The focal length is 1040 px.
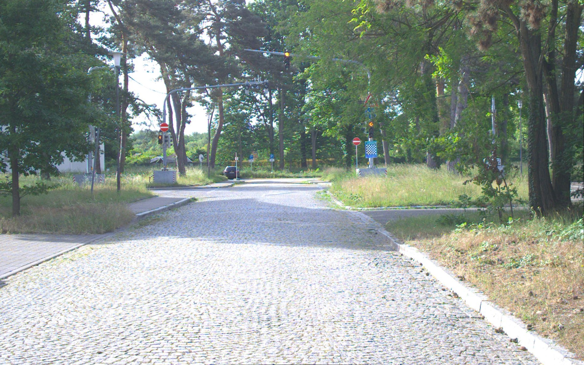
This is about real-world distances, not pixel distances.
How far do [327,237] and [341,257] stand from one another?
15.3ft

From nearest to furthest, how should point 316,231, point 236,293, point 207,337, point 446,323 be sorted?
point 207,337, point 446,323, point 236,293, point 316,231

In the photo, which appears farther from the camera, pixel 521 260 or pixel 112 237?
pixel 112 237

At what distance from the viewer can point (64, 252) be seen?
65.0 ft

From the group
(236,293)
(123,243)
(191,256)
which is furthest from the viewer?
(123,243)

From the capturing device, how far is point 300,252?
1785cm

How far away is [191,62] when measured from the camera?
77285 millimetres

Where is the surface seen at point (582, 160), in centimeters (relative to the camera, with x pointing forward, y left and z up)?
(2003, -562, 35)

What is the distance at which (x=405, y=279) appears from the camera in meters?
13.9

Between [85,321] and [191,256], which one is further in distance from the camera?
[191,256]

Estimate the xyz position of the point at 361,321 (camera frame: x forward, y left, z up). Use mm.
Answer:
(10172, -696, -1380)

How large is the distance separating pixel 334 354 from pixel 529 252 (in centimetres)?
621

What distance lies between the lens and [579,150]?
2070cm

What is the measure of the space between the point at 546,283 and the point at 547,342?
254 cm

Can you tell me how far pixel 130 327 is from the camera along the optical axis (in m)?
9.77

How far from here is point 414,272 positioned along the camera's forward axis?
14818 millimetres

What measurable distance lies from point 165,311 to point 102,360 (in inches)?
100

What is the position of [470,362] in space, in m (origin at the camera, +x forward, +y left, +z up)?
(8.29, -1.43, -1.45)

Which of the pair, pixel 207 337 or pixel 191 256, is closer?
pixel 207 337

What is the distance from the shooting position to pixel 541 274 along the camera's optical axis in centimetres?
1208

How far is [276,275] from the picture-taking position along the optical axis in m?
14.3

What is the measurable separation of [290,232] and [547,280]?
39.8ft

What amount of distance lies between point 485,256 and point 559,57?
8897mm
